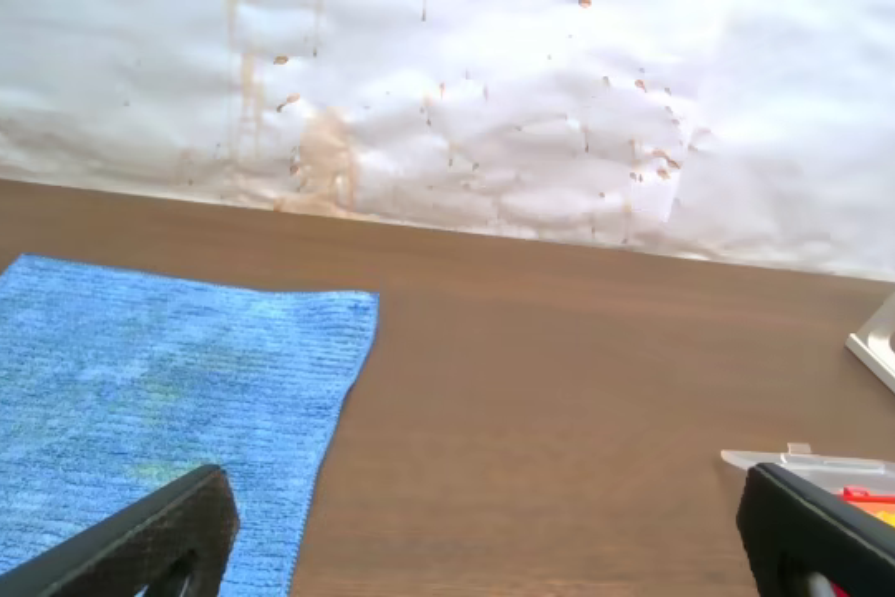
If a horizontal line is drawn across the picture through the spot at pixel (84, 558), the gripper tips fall above it.
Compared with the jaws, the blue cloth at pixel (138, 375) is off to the left.
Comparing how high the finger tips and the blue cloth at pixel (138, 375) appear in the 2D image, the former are lower.
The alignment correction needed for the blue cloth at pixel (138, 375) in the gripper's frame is 23 centimetres left and 12 centimetres down.
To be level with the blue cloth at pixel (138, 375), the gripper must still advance 20 centimetres.
